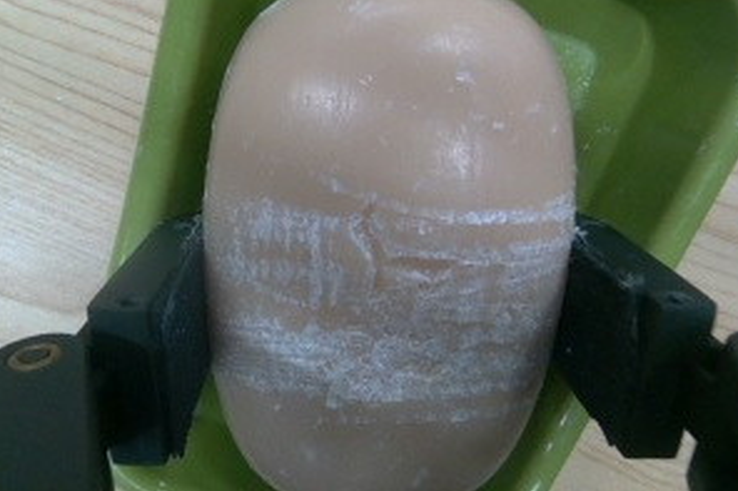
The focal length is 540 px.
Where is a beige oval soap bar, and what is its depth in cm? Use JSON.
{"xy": [387, 203], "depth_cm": 7.1}
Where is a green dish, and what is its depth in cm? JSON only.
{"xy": [656, 6], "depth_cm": 9.3}
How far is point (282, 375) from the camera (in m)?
0.081
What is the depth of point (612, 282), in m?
0.075
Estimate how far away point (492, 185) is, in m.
0.072
